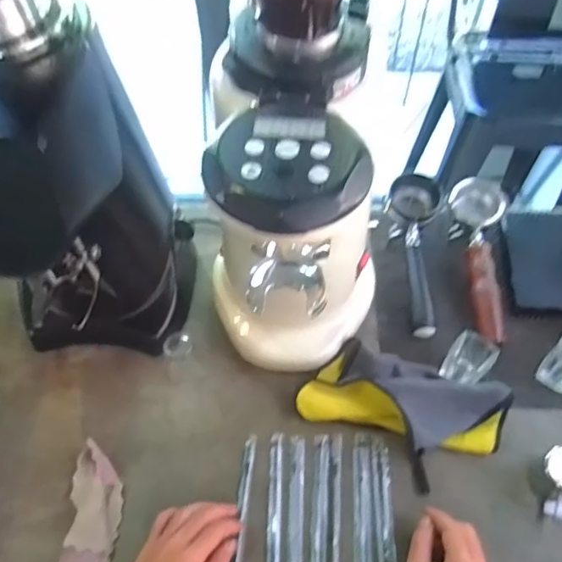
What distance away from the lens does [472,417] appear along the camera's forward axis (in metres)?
0.584

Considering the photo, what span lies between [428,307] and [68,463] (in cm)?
48.0

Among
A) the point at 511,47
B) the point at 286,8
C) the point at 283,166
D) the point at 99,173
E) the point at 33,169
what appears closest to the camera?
the point at 283,166

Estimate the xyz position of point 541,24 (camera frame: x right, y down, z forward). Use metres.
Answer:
(0.579, -0.552, 1.246)

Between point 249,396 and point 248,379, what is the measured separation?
0.025m

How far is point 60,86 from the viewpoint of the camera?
43.1 centimetres

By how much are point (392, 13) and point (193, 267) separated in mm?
2049

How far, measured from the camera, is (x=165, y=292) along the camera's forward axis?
638 millimetres

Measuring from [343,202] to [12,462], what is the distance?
49.5 centimetres

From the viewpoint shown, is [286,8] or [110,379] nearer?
[286,8]

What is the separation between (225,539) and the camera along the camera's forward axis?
0.487m

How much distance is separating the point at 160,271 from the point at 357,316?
0.825 ft

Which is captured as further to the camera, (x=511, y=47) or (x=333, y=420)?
(x=511, y=47)

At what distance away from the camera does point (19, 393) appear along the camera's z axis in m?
0.620

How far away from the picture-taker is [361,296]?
651 mm

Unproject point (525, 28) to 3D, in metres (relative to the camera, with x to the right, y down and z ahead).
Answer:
(0.552, -0.550, 1.262)

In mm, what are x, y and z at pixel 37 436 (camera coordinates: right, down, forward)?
(-290, 189, 581)

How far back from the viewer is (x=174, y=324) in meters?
0.642

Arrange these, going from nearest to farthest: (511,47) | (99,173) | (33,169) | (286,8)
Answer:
(286,8), (33,169), (99,173), (511,47)

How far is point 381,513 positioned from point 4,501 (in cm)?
42.6

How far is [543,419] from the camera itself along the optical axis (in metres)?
0.594

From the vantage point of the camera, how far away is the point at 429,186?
69.2 cm
